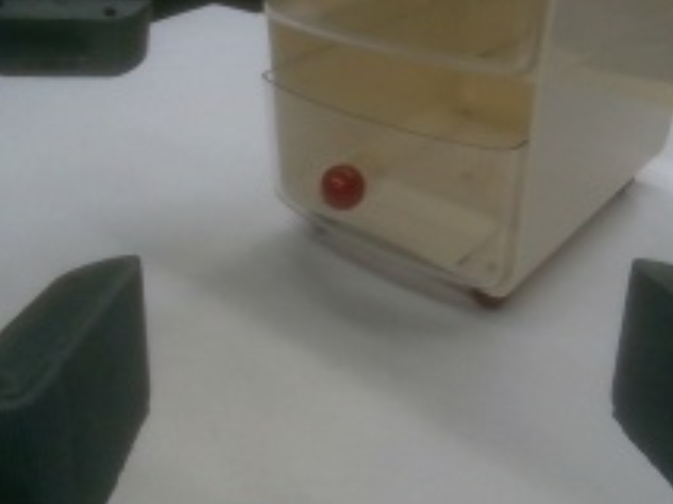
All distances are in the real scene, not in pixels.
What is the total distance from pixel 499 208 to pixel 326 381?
0.088 metres

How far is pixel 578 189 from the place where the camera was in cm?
28.6

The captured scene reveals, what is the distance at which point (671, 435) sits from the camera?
0.295 ft

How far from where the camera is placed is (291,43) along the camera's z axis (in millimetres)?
272

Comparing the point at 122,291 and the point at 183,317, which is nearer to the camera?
the point at 122,291

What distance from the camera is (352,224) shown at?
28.8 centimetres

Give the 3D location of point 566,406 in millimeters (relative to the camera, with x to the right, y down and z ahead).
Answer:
(80, 54, 243)

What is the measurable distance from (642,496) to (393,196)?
0.131 m

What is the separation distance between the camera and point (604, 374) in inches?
10.10

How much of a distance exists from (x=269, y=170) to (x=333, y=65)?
0.142m

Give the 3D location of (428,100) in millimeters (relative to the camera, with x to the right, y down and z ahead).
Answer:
(32, -52, 241)

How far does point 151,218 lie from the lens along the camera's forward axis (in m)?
0.356

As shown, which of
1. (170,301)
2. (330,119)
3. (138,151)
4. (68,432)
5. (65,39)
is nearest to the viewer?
(68,432)

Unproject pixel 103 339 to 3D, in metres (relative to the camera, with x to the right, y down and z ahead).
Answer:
(-0.026, 0.010, 0.077)

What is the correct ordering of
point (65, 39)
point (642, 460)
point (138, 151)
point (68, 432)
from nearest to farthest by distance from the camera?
point (68, 432) < point (65, 39) < point (642, 460) < point (138, 151)

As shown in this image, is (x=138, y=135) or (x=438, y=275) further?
(x=138, y=135)

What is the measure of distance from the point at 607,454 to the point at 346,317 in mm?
110

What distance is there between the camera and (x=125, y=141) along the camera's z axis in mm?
434

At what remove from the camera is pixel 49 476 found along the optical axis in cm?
6.4

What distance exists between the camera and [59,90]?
50.5 centimetres

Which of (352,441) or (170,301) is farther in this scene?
(170,301)

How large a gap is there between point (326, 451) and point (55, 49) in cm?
14.7

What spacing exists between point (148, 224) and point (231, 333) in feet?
0.331
